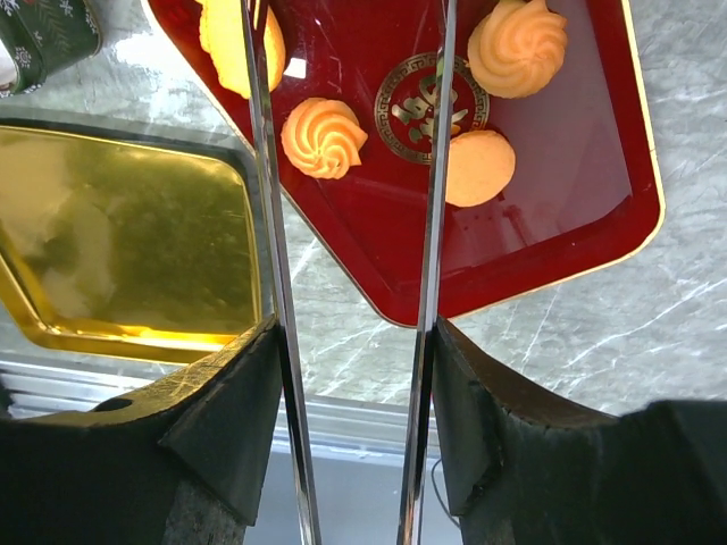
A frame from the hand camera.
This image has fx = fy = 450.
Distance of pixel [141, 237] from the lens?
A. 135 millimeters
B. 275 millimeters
B.
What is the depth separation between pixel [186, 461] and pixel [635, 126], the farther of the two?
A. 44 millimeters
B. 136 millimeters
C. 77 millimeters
B.
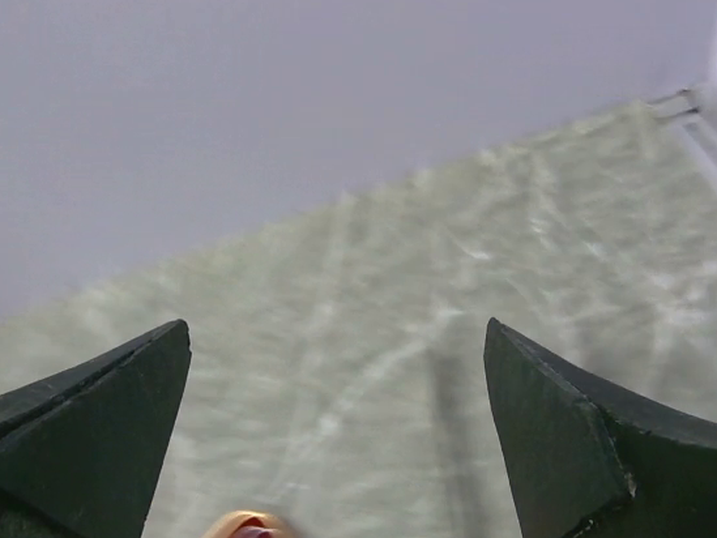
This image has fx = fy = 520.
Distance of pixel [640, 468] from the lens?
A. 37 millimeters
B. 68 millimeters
B.
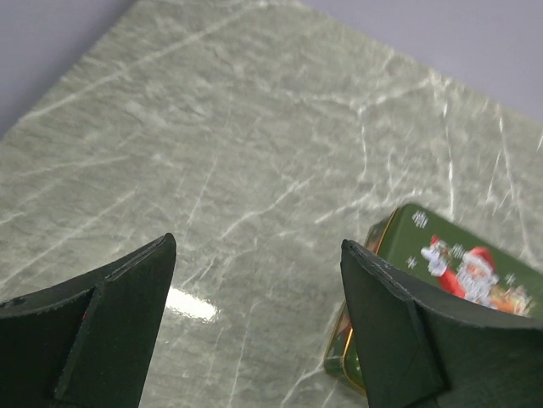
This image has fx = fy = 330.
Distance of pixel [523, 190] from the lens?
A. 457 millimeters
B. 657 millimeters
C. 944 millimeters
A.
